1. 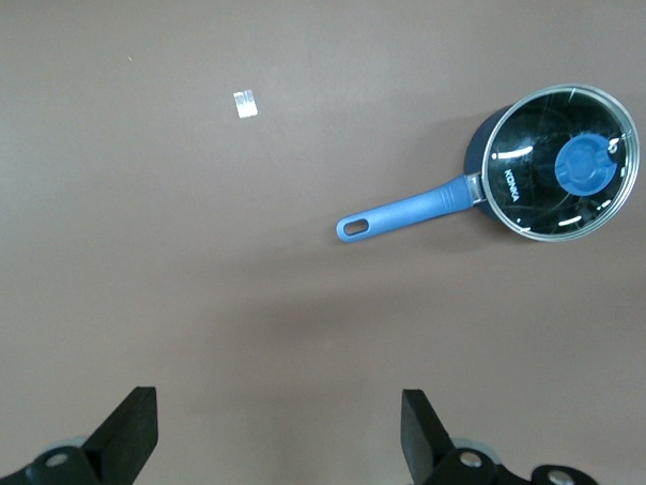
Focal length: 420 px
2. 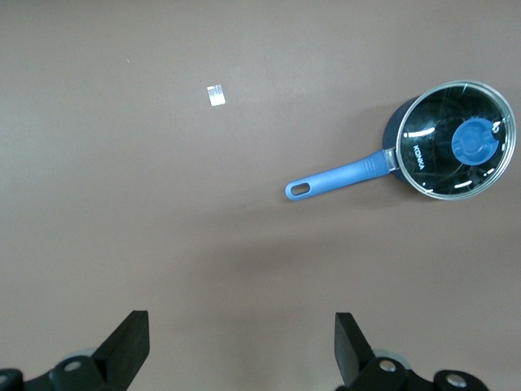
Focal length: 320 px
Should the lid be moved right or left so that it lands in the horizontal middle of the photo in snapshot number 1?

left

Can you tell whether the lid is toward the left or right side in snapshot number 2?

right

